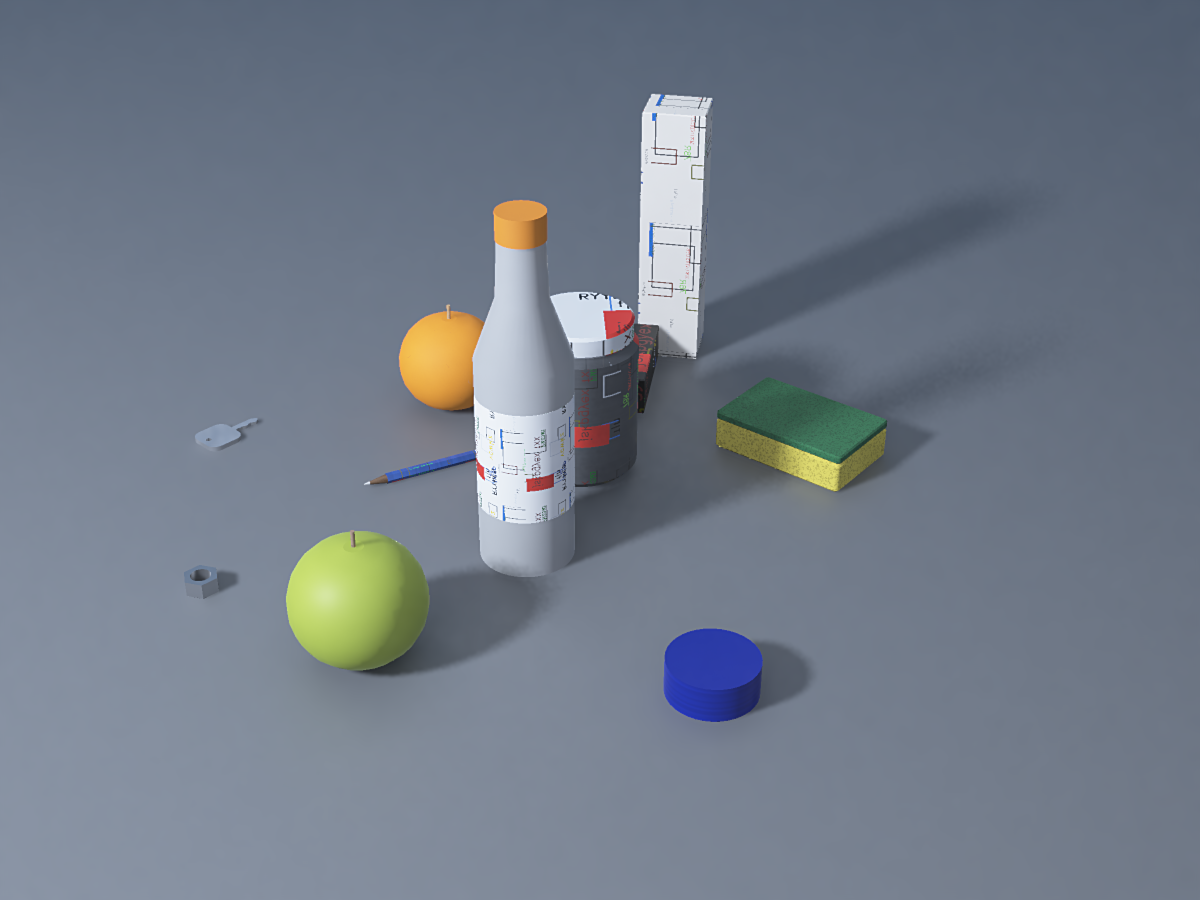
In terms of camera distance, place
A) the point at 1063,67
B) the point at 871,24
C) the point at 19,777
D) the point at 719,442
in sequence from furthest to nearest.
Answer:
1. the point at 871,24
2. the point at 1063,67
3. the point at 719,442
4. the point at 19,777

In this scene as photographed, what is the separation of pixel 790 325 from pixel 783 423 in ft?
0.68

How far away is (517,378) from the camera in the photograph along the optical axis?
94.4 cm

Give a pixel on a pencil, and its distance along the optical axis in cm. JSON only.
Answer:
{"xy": [425, 468], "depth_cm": 111.4}

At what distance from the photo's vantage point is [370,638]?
899mm

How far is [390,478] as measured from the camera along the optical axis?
1.10 meters

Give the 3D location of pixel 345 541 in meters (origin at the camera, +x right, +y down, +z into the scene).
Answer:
(-0.142, 0.051, 0.918)

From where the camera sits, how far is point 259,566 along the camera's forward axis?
1.02 m

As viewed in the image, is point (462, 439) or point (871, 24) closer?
point (462, 439)

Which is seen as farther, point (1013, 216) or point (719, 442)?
point (1013, 216)

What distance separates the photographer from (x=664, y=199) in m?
1.20

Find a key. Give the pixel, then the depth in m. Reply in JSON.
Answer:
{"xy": [222, 435], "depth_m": 1.153}

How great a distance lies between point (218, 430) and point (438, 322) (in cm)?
17.3

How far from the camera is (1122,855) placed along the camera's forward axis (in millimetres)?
817

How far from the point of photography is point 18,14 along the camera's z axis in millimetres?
2016

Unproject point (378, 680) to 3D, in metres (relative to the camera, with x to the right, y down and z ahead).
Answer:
(-0.125, 0.130, 0.930)

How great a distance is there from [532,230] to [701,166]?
0.30 meters

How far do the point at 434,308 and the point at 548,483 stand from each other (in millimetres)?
387

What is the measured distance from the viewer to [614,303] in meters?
1.09
